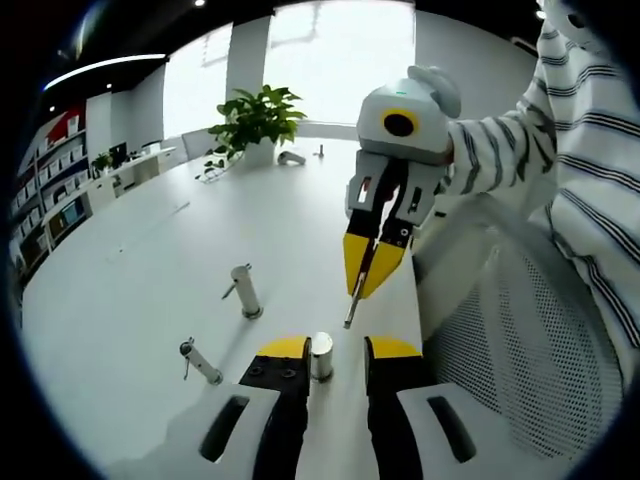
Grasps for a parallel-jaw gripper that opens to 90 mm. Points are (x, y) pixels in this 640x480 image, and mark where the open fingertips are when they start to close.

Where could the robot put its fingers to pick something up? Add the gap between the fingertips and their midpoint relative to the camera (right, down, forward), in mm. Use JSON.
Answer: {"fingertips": [[179, 366], [225, 361]], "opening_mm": 48, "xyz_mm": [-117, 105, 137]}

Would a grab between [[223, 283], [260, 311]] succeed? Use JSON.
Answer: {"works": true}

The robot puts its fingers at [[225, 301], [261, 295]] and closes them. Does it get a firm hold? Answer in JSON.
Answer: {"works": true}

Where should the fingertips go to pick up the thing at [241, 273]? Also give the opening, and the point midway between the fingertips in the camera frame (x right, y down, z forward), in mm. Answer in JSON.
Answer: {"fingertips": [[218, 293], [275, 286]], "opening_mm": 67, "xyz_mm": [-97, 51, 216]}

